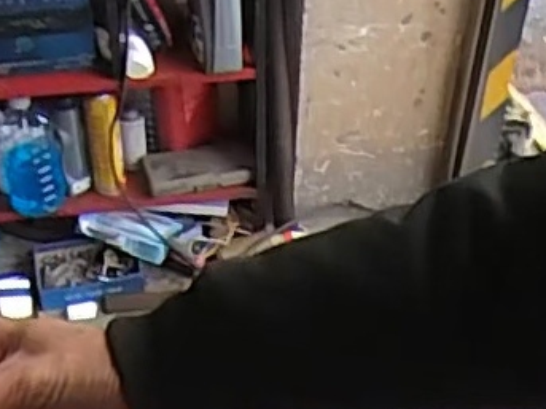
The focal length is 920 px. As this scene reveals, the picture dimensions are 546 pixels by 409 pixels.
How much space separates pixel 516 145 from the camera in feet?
6.370

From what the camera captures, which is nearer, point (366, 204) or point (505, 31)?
point (505, 31)

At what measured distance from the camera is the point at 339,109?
5.826 ft

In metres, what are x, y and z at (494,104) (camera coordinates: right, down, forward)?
(0.440, -0.199, 1.798)

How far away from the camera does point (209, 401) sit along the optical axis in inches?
16.63

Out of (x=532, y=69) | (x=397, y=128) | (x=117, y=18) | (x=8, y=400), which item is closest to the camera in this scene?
(x=8, y=400)

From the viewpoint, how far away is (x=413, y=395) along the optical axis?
1.344 ft

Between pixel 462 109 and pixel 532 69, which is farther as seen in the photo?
pixel 532 69

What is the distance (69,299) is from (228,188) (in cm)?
37.2

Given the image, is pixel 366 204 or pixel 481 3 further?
pixel 366 204

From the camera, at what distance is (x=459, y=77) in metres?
1.768

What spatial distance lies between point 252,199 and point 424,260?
1.489 metres

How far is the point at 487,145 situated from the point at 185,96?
658 mm

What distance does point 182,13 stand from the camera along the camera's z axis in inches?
65.06

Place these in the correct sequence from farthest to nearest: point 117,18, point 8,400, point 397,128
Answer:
point 397,128 > point 117,18 > point 8,400

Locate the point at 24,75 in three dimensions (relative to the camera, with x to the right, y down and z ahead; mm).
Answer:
(-422, -220, 1585)

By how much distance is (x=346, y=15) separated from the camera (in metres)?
1.600

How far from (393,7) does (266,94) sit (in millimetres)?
294

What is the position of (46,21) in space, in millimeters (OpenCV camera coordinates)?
(-376, -306, 1551)

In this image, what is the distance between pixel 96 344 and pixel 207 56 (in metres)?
1.297

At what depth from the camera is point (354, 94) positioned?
175.4cm

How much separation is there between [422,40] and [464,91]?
18.0cm

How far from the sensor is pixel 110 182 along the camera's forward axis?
5.877ft
